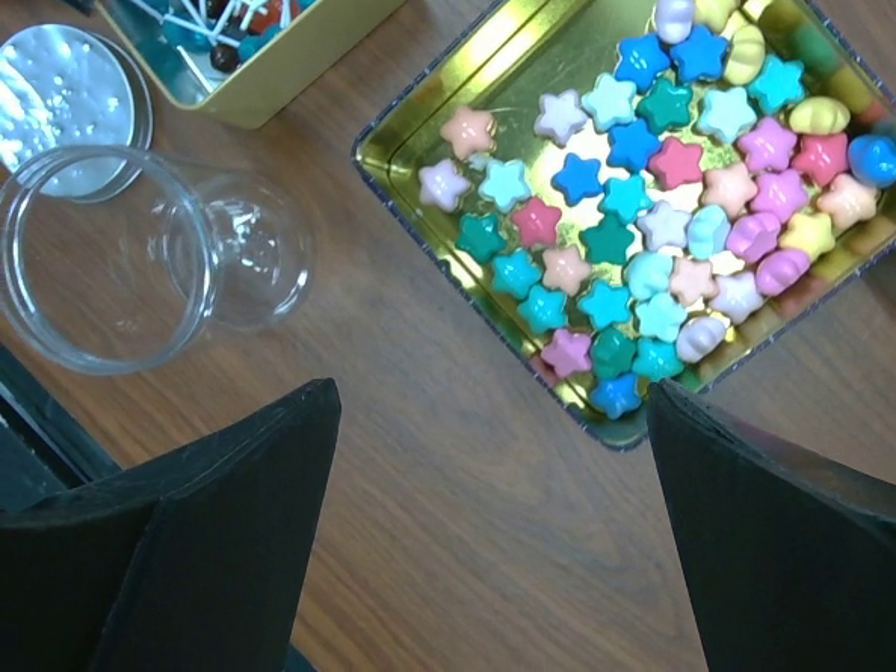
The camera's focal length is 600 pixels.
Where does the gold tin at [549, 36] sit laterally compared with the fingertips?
For the fingers to line up with the gold tin at [549, 36], the hand should shift 0.025 m to the right.
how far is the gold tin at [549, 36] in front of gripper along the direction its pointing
The gold tin at [549, 36] lies ahead of the gripper tips, along the gripper axis, by 0.188 m.
